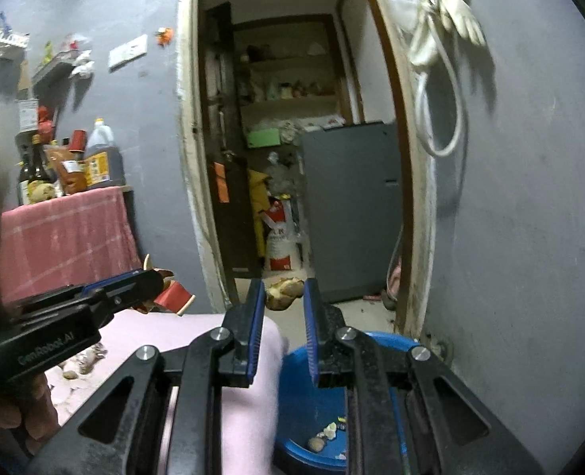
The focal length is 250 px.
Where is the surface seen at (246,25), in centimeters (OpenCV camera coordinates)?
(-37.7, -182.5, 147.9)

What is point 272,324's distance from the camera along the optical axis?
348mm

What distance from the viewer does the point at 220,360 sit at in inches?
2.76

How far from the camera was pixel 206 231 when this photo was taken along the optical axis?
724 millimetres

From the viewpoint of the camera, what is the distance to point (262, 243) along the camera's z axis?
169.5 centimetres

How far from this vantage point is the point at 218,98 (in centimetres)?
130.7

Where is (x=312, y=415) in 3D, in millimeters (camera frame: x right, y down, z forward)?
(46, 375, 414)

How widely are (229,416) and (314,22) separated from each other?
7.876 ft

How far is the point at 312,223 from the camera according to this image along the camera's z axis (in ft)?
3.507

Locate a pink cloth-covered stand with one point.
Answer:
(63, 236)

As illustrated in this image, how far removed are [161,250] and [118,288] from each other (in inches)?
27.28

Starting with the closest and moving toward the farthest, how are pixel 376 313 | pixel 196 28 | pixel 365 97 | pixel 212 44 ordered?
pixel 196 28, pixel 376 313, pixel 212 44, pixel 365 97

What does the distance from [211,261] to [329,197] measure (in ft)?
1.862

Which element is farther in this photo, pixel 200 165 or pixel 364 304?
pixel 364 304

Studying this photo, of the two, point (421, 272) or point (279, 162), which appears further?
point (279, 162)

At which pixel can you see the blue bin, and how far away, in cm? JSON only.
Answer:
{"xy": [310, 395], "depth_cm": 40.7}

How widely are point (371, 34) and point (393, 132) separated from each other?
68.6 centimetres

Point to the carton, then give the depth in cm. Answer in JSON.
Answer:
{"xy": [172, 293], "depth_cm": 14.3}

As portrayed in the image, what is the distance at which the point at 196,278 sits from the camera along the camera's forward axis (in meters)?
0.757

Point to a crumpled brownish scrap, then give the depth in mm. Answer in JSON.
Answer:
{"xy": [284, 290], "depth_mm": 118}

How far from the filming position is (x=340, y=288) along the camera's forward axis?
3.900 ft
